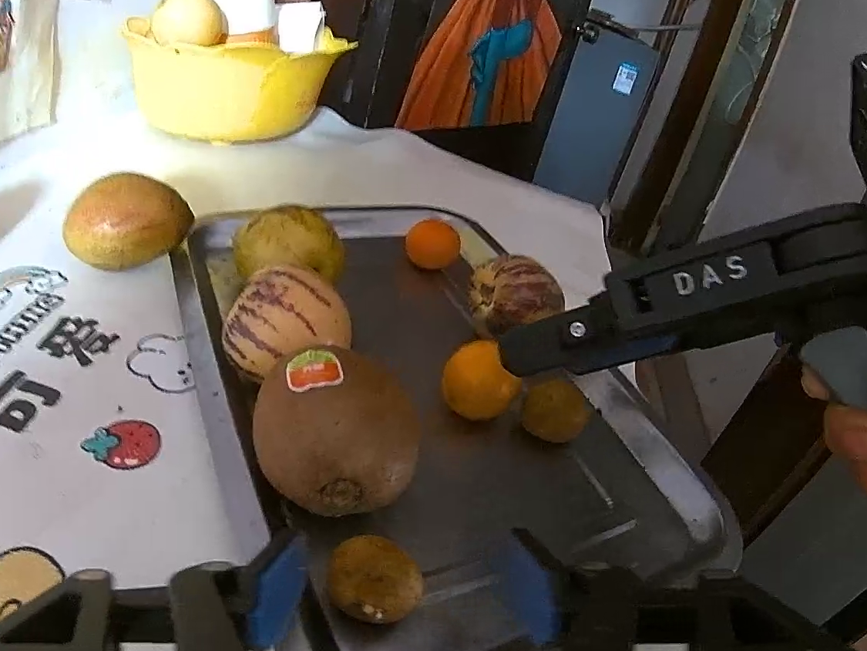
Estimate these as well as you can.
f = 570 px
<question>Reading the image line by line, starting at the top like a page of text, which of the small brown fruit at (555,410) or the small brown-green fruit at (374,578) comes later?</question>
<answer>the small brown-green fruit</answer>
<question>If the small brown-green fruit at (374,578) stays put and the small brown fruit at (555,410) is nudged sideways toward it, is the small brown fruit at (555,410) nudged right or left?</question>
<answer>left</answer>
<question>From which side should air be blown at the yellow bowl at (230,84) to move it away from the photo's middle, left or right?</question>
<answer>right</answer>
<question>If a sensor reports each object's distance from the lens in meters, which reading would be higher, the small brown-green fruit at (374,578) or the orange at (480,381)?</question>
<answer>the orange</answer>
